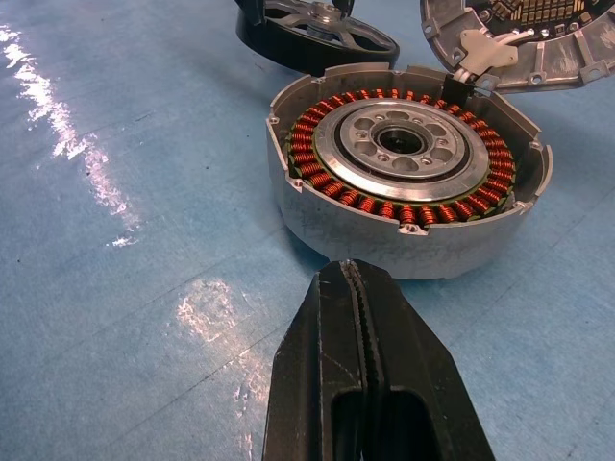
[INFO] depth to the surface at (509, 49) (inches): 5.8
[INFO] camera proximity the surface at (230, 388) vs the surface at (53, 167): surface at (230, 388)
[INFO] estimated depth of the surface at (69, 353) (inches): 4.5
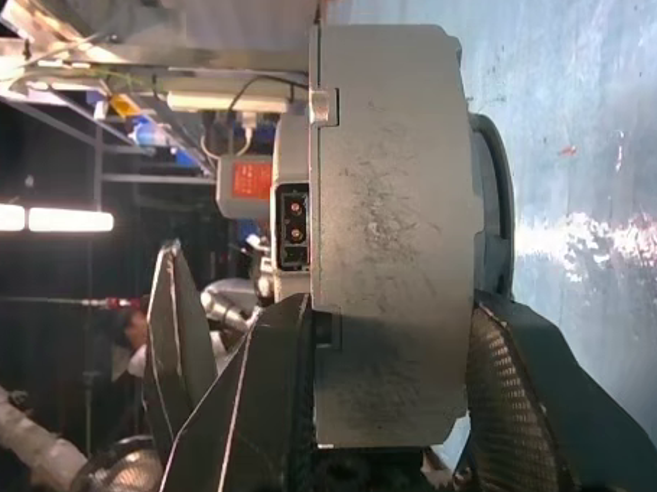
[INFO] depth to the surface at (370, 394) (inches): 3.8
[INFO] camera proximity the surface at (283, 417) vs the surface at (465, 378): surface at (283, 417)
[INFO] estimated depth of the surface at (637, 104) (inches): 6.7
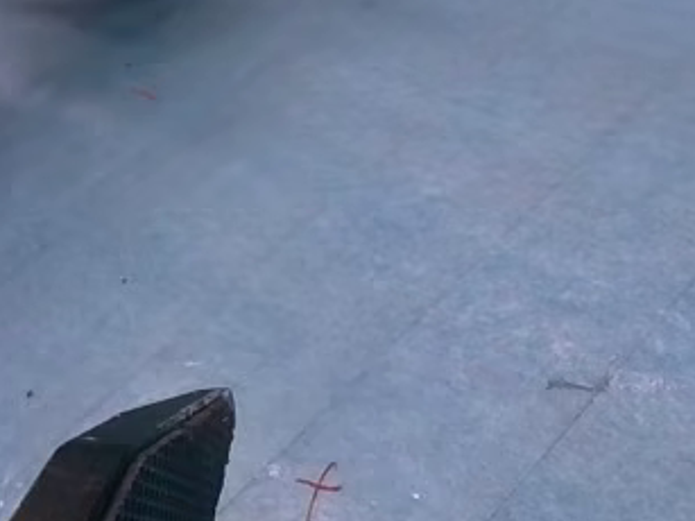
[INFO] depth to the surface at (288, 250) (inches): 7.2
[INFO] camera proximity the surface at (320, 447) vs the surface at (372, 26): surface at (320, 447)
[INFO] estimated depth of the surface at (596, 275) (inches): 6.2
